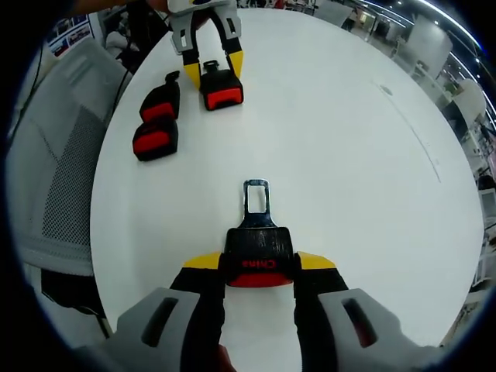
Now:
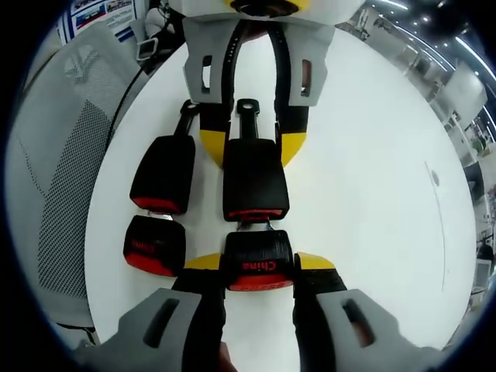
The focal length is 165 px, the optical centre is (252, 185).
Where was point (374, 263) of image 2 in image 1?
[328, 132]
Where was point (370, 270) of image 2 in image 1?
[325, 136]
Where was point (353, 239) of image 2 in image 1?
[297, 116]
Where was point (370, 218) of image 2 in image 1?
[310, 106]
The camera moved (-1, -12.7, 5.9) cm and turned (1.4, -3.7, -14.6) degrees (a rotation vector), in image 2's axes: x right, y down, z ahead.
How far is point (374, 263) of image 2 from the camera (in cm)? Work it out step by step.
Match in image 1: (328, 132)
Lens distortion: too large to triangulate
Depth ≈ 13.3 cm
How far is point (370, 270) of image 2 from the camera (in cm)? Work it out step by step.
Match in image 1: (325, 136)
Lens distortion: too large to triangulate
Depth ≈ 12.9 cm
